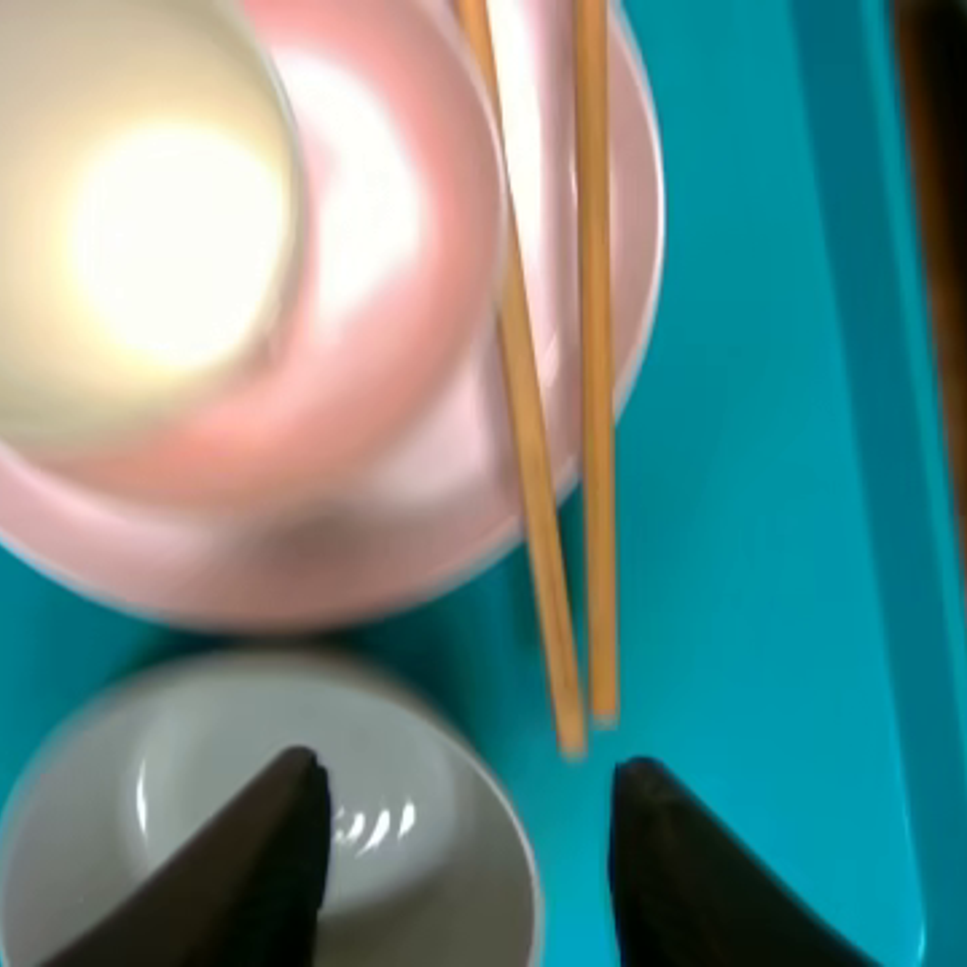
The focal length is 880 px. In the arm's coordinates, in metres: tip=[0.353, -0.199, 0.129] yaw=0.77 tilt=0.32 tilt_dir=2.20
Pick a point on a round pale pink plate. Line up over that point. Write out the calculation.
Round pale pink plate: at (353, 562)
Going straight down, the gripper lands at: (447, 561)
Gap right in the image ≈ -0.023 m
Gap up in the image ≈ -0.002 m
Image right, in the arm's axes = (cos(yaw), sin(yaw)) = (cos(0.77), sin(0.77)) = (0.718, 0.696)
Image up, in the arm's axes = (-sin(yaw), cos(yaw)) = (-0.696, 0.718)
Move = gap right × image right + gap up × image up = -0.023 × (0.718, 0.696) + (-0.002) × (-0.696, 0.718) = (-0.015, -0.017) m
Target = tip + move = (0.353, -0.199) + (-0.015, -0.017) = (0.338, -0.216) m
Length of the move = √((-0.015)² + (-0.017)²) = 0.023 m
Lined up to begin with (within 0.02 m)? 0.023 ≥ 0.02, so no
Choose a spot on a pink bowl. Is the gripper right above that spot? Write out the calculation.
Pink bowl: at (390, 318)
Going straight down, the gripper lands at: (447, 561)
Gap right in the image ≈ -0.014 m
Gap up in the image ≈ 0.056 m
Image right, in the arm's axes = (cos(yaw), sin(yaw)) = (cos(0.77), sin(0.77)) = (0.718, 0.696)
Image up, in the arm's axes = (-sin(yaw), cos(yaw)) = (-0.696, 0.718)
Move = gap right × image right + gap up × image up = -0.014 × (0.718, 0.696) + 0.056 × (-0.696, 0.718) = (-0.049, 0.030) m
Target = tip + move = (0.353, -0.199) + (-0.049, 0.030) = (0.304, -0.169) m
Length of the move = √((-0.049)² + 0.030²) = 0.057 m
Lined up (within 0.02 m)? 0.057 ≥ 0.02, so no
